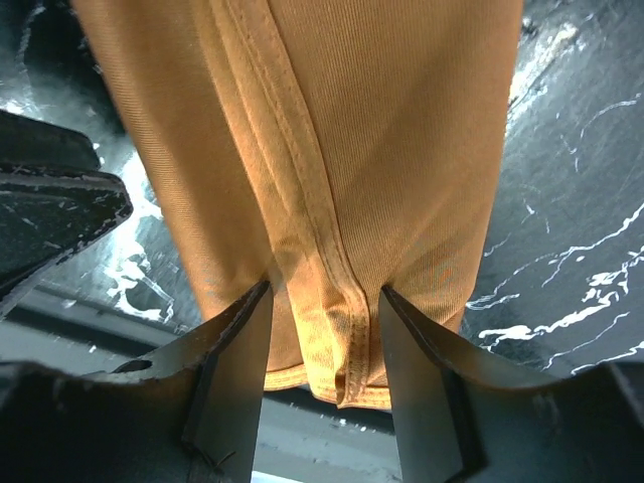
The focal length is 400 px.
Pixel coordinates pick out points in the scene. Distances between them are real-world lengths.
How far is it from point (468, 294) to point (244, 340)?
84 millimetres

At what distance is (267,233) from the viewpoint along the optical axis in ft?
0.423

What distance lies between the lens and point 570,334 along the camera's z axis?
168 millimetres

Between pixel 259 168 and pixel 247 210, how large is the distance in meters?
0.017

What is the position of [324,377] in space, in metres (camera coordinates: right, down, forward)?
(-0.001, 0.056, 0.168)

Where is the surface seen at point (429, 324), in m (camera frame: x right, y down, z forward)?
(0.027, 0.021, 0.103)

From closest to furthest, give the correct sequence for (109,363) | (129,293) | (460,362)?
(460,362)
(129,293)
(109,363)

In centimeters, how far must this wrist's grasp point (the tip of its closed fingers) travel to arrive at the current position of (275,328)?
2.5

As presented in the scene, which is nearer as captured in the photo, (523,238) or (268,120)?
(268,120)

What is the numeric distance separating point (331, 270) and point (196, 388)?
6.6cm

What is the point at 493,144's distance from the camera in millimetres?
106

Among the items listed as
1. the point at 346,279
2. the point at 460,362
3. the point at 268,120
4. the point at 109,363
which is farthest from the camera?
the point at 109,363

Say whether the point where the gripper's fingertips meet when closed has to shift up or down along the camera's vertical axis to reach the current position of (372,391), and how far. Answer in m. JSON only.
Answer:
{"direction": "down", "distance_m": 0.043}

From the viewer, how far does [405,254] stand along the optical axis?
125 mm

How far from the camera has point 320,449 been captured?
271mm

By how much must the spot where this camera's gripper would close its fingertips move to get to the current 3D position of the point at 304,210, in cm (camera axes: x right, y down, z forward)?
(-0.5, -3.0, -3.4)

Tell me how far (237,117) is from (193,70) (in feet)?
0.048

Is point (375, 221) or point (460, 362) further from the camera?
point (375, 221)

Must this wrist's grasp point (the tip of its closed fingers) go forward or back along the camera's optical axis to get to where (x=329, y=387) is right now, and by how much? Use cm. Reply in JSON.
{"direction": "forward", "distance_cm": 2.2}

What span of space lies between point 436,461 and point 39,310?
0.200 metres

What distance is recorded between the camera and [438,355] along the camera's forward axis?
82mm

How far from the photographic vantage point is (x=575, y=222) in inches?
5.01

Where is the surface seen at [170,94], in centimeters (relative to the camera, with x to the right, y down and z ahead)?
(-3.8, -3.7, 9.5)

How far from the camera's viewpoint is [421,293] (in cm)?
13.7

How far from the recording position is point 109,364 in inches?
8.37

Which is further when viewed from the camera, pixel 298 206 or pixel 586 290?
pixel 586 290

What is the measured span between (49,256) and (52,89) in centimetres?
5.0
